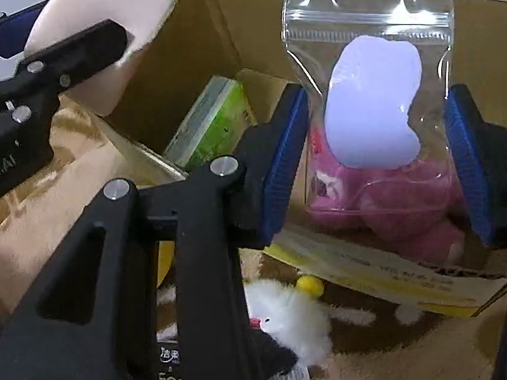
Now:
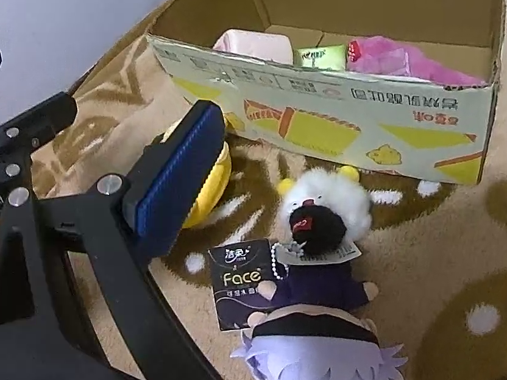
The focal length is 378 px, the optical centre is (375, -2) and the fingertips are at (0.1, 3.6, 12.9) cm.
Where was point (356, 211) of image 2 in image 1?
[311, 340]
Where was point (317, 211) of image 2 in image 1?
[262, 338]
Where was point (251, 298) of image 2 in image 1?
out of view
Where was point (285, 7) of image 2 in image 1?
[259, 49]
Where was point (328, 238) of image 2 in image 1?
[277, 362]
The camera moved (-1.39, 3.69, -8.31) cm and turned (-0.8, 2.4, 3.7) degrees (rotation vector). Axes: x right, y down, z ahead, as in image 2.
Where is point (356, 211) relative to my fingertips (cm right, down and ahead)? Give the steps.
Same point in image 1: (311, 340)
Lens distortion: too large to triangulate
Depth ≈ 21.1 cm
Right of the camera ≈ -1.2 cm
Down from the camera ≈ 13.5 cm
From the fingertips = (right, down, depth) − fingertips = (-1.2, 13.5, 21.1) − (0.1, 3.6, 12.9) = (-1.3, 9.9, 8.2) cm
Between the fingers? no
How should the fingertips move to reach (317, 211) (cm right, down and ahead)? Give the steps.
Same point in image 1: (262, 338)
Lens distortion: too large to triangulate
Depth ≈ 20.2 cm
Right of the camera ≈ -3.6 cm
Down from the camera ≈ 13.1 cm
From the fingertips = (right, down, depth) − fingertips = (-3.6, 13.1, 20.2) − (0.1, 3.6, 12.9) = (-3.7, 9.5, 7.3) cm
Between the fingers? no
